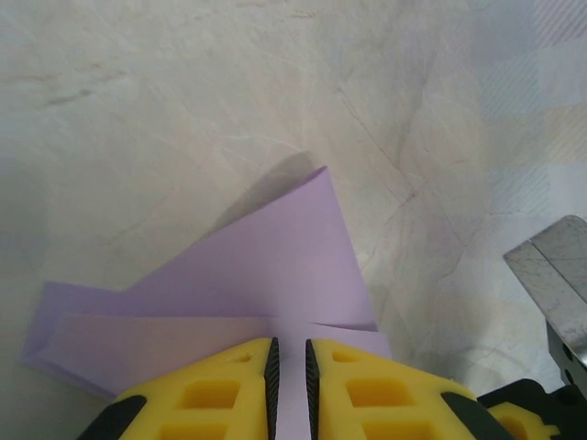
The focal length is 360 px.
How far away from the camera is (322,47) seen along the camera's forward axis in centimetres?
11.3

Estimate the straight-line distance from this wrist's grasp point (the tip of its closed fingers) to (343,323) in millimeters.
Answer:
31

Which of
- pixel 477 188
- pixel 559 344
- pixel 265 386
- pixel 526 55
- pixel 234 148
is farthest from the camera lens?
pixel 526 55

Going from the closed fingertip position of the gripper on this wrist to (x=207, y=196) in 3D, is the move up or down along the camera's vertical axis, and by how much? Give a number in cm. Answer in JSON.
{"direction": "up", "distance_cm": 4.1}

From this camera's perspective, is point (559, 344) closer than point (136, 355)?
No

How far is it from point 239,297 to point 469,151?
6.12 inches

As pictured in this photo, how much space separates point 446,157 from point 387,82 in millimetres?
55

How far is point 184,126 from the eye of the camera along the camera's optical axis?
0.083 meters

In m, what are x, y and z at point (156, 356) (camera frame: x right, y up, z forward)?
(-0.029, -0.029, 0.077)

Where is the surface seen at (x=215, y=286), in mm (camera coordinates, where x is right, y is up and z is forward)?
(-18, -16, 87)

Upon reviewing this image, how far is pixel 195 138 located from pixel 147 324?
1.69 inches

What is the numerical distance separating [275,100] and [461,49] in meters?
0.136

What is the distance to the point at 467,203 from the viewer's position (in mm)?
187

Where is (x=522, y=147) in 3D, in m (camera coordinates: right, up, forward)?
(0.165, 0.052, 0.251)

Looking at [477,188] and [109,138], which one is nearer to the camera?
[109,138]

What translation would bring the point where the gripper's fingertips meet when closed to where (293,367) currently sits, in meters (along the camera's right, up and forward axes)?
(0.001, -0.007, 0.012)

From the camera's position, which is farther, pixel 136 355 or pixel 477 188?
pixel 477 188

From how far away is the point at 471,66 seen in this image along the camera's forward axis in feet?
0.631

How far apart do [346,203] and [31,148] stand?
87mm

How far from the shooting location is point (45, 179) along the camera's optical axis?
0.065m

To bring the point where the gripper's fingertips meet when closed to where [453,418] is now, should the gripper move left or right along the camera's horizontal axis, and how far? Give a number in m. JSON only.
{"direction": "right", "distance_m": 0.025}

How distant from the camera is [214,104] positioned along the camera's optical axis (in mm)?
88

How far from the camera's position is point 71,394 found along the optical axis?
0.067 metres

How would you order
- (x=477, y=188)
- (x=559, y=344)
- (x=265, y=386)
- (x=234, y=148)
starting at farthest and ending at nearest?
(x=477, y=188) > (x=559, y=344) > (x=234, y=148) > (x=265, y=386)

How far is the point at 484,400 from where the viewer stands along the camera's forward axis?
5.48 inches

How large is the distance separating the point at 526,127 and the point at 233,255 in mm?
261

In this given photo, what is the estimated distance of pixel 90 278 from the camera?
70mm
